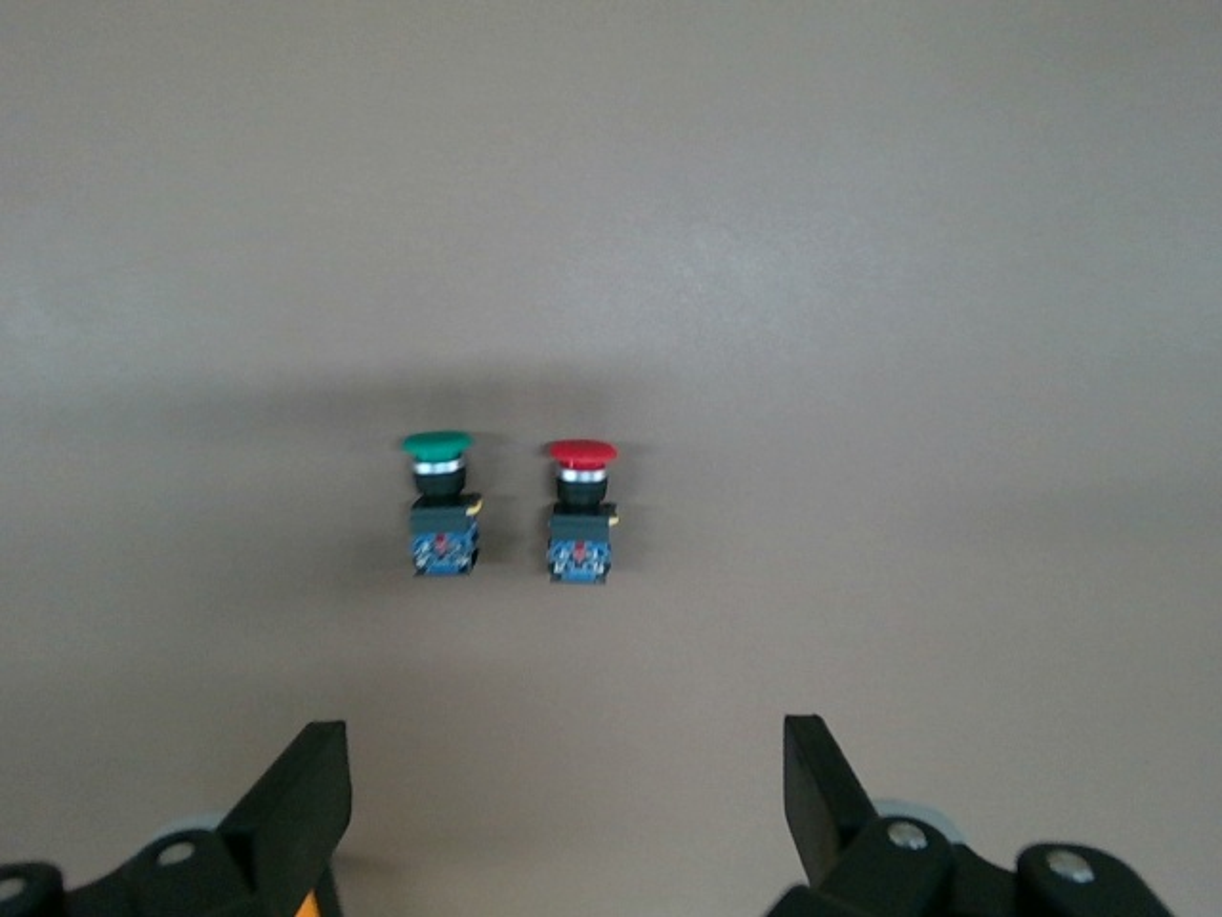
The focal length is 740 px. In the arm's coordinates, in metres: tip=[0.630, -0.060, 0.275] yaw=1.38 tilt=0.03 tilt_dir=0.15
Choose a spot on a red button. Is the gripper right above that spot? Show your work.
Red button: pixel (583, 505)
Spot straight below the gripper: (586, 501)
Offset right in the image ≈ -0.001 m
Offset up in the image ≈ -0.003 m
Image right, in the arm's axes = (cos(yaw), sin(yaw)) = (cos(1.38), sin(1.38)) = (0.190, 0.982)
Image up, in the arm's axes = (-sin(yaw), cos(yaw)) = (-0.982, 0.190)
Move = offset right × image right + offset up × image up = -0.001 × (0.190, 0.982) + (-0.003) × (-0.982, 0.190) = (0.003, -0.002) m
Goal = tip + move = (0.630, -0.060) + (0.003, -0.002) = (0.633, -0.062) m
Length of the move = √(0.003² + (-0.002)²) = 0.004 m
Lined up (within 0.02 m)? 0.004 < 0.02, so yes
